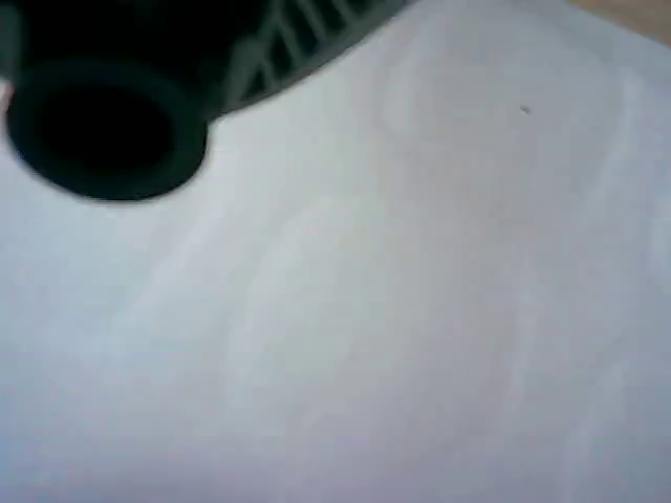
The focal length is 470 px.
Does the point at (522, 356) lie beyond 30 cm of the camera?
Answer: No
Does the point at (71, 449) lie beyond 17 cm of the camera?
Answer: Yes
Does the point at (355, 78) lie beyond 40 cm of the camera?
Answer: No
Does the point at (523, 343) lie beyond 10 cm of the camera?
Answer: Yes
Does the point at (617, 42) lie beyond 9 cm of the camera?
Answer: Yes
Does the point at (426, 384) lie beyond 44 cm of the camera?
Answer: No
